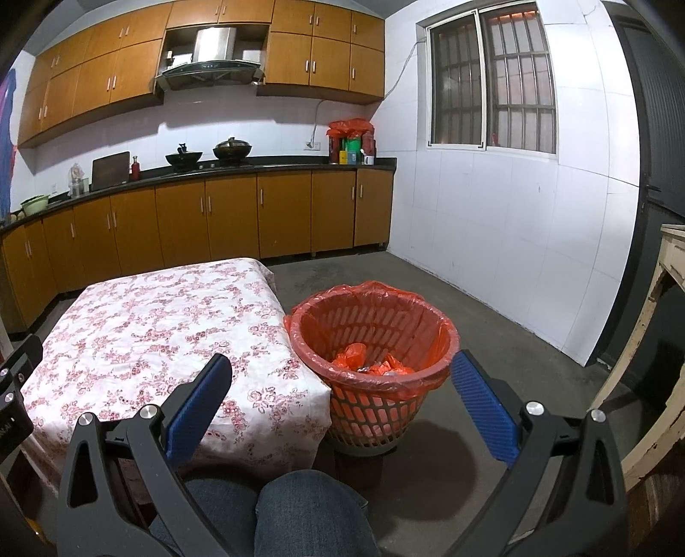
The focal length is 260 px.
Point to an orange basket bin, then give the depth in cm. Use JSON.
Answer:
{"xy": [373, 364], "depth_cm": 58.6}

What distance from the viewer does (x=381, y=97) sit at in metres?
2.03

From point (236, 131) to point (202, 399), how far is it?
2.45m

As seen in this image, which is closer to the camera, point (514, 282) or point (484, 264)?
point (514, 282)

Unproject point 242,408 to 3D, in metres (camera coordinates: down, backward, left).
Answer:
(0.149, -0.262, 0.115)

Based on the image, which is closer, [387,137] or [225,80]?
[225,80]

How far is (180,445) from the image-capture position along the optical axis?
6.0 centimetres

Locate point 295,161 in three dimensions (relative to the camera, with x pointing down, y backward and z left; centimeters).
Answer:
(-109.4, -227.0, 44.0)

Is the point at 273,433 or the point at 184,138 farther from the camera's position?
the point at 184,138

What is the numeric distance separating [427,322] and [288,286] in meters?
1.31

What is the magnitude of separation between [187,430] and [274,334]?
0.34 m

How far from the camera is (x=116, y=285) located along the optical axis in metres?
0.52

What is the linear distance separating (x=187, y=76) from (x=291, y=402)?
228.2cm

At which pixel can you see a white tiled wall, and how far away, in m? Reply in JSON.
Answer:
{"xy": [514, 240], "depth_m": 1.265}

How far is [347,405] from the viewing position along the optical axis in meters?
0.36

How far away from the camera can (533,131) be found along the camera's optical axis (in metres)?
1.13

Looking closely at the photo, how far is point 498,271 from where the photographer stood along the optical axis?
1.41m

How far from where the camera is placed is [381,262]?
2.17 metres

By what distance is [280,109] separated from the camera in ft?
6.62
